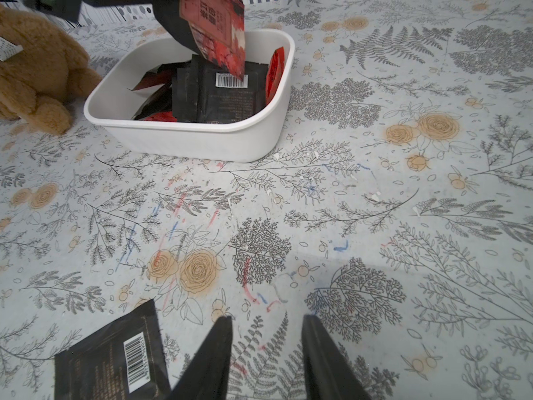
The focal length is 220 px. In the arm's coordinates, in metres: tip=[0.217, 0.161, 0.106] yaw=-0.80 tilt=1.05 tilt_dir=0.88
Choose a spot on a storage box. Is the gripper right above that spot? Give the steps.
Storage box: pixel (240, 142)
Where the gripper would land: (291, 341)
Gap right in the image ≈ -0.037 m
Gap up in the image ≈ 0.159 m
Image right, in the arm's axes = (cos(yaw), sin(yaw)) = (cos(-0.80), sin(-0.80)) = (0.697, -0.717)
Image up, in the arm's axes = (-sin(yaw), cos(yaw)) = (0.717, 0.697)
Move = gap right × image right + gap up × image up = -0.037 × (0.697, -0.717) + 0.159 × (0.717, 0.697) = (0.088, 0.137) m
Target = tip + move = (0.217, 0.161) + (0.088, 0.137) = (0.305, 0.298) m
Distance to move = √(0.088² + 0.137²) = 0.163 m
Lined up (within 0.02 m)? 0.163 ≥ 0.02, so no
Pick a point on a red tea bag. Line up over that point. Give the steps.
Red tea bag: pixel (277, 63)
Where the gripper would land: (291, 341)
Gap right in the image ≈ 0.006 m, after correcting for the viewing angle (in raw pixels, the point is left of the landing spot)
Gap up in the image ≈ 0.253 m
Image right, in the arm's axes = (cos(yaw), sin(yaw)) = (cos(-0.80), sin(-0.80)) = (0.697, -0.717)
Image up, in the arm's axes = (-sin(yaw), cos(yaw)) = (0.717, 0.697)
Move = gap right × image right + gap up × image up = 0.006 × (0.697, -0.717) + 0.253 × (0.717, 0.697) = (0.186, 0.172) m
Target = tip + move = (0.217, 0.161) + (0.186, 0.172) = (0.403, 0.333) m
Distance to move = √(0.186² + 0.172²) = 0.253 m
Lined up before the move (within 0.02 m)? 0.253 ≥ 0.02, so no
